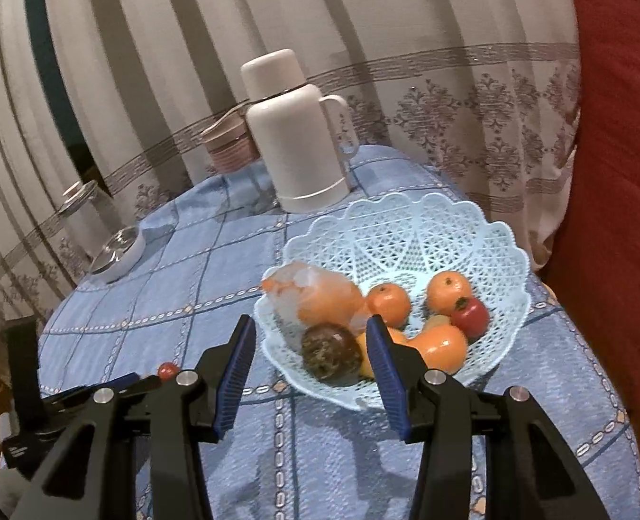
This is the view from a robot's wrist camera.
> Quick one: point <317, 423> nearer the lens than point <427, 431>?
no
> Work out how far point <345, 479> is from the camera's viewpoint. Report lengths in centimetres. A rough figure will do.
15
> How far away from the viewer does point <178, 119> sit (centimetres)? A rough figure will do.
49
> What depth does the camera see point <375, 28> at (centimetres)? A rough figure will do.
45
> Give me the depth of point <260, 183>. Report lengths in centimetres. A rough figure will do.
48
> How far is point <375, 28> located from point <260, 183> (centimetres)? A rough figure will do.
40
